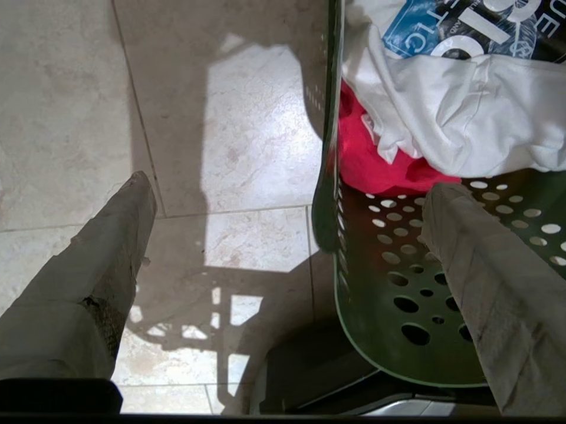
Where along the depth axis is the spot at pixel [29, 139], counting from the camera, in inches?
20.6
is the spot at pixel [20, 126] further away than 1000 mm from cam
No
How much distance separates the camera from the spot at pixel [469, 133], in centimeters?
36.8
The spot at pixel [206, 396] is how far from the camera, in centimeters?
73.5
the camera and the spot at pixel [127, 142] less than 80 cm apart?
Yes
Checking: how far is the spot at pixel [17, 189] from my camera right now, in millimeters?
557
